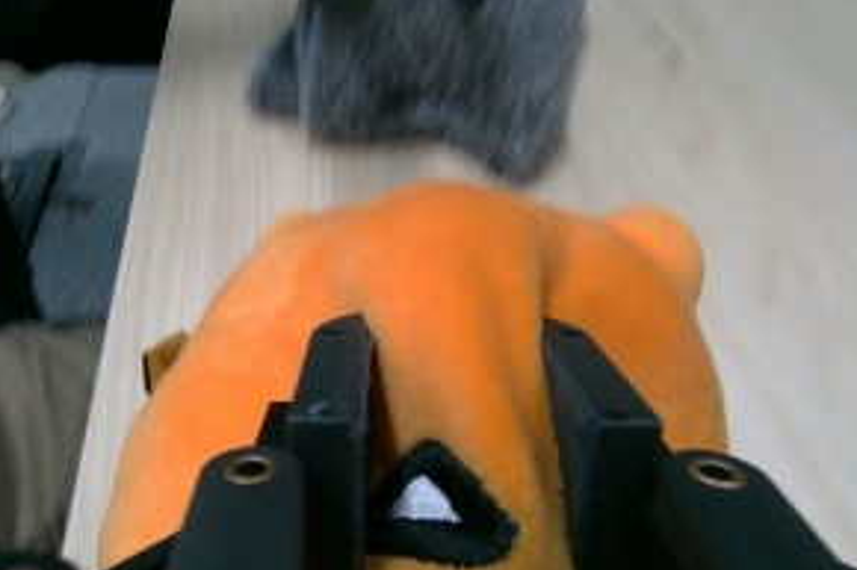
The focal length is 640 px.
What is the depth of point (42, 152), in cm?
136.8
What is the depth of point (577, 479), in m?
0.075
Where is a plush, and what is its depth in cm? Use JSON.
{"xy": [462, 471], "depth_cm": 7.7}
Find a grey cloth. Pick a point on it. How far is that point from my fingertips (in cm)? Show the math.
Where the fingertips would meet: pixel (431, 356), depth ≈ 11.2 cm
Grey cloth: pixel (427, 72), depth ≈ 27.4 cm
Ahead = object depth - fingertip depth = 27.4 - 11.2 = 16.2 cm
Right of the fingertips ≈ 1.1 cm
Down from the fingertips ≈ -11.2 cm
Distance = √(ahead² + right² + down²) = √(16.2² + 1.1² + (-11.2)²) = 19.7 cm
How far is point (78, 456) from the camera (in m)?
0.303
